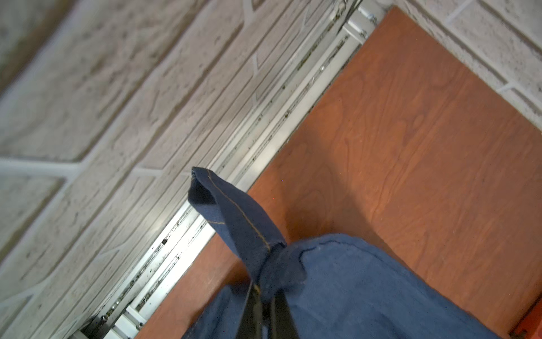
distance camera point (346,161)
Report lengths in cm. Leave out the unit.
31.5
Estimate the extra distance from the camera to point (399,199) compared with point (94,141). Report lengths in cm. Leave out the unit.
20.1
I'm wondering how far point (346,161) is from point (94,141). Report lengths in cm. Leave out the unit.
31.0
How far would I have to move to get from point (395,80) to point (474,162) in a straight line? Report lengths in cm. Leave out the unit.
18.3
